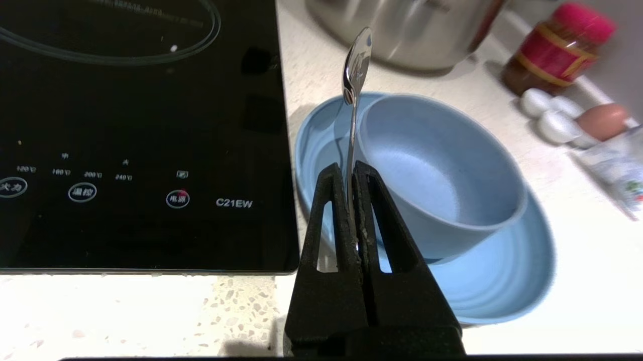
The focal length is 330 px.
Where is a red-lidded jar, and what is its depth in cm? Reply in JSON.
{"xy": [556, 53], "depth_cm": 40.8}
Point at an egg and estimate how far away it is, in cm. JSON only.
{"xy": [601, 121], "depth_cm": 37.1}
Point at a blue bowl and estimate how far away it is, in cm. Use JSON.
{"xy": [445, 166], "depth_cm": 26.8}
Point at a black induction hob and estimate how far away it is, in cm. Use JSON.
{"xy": [146, 179], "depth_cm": 19.3}
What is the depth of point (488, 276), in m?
0.222
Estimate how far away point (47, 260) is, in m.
0.152
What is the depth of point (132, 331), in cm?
14.6
